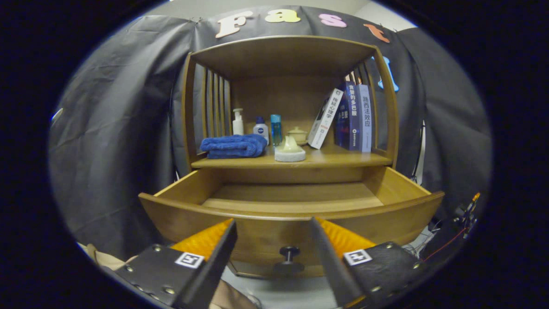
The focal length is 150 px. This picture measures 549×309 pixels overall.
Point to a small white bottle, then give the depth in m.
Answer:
[261,129], 0.597 m

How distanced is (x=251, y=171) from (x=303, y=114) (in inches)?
14.72

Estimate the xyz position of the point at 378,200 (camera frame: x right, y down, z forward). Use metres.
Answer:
(0.287, 0.138, 0.327)

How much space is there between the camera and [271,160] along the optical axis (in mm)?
353

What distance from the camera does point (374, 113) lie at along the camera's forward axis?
371mm

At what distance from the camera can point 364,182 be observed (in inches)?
16.93

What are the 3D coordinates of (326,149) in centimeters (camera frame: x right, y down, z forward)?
(17.2, -2.0, 48.7)

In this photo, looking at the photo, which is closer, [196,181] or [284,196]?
[196,181]

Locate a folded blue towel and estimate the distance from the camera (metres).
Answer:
[233,145], 0.386 metres

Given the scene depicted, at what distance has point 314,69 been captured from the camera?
51.9 centimetres

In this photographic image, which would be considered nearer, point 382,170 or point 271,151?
point 382,170

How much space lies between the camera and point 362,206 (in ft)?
1.045

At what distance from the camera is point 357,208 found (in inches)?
12.31

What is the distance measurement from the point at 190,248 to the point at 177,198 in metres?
0.255

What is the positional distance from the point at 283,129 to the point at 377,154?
41.1cm

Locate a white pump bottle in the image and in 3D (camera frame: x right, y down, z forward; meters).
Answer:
[238, 122], at (-0.147, -0.152, 0.593)

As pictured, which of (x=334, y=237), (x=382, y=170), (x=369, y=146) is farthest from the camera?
(x=369, y=146)

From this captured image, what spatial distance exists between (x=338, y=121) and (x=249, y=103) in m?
0.399

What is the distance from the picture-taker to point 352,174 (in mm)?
447

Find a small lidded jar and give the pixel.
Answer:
(297,134)

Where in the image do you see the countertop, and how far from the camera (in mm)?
(345, 158), 348 mm

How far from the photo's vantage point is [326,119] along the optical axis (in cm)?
47.1
